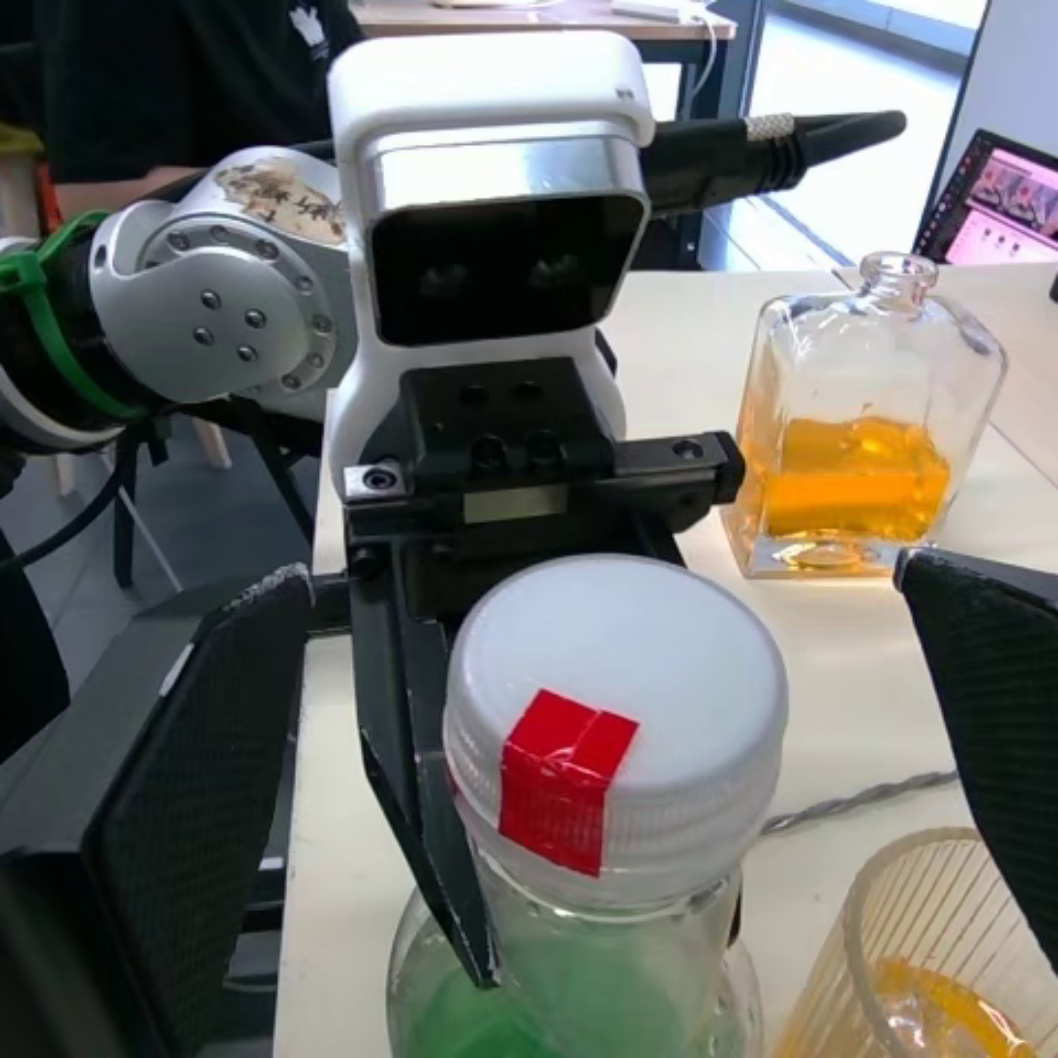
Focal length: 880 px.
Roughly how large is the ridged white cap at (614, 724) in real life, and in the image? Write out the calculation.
Actual size: about 3.6 cm
Edges: (614, 556), (614, 904)
Size in the image = 904 - 556 = 348 px
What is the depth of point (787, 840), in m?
0.291
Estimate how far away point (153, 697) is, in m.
0.066
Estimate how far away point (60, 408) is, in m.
0.265
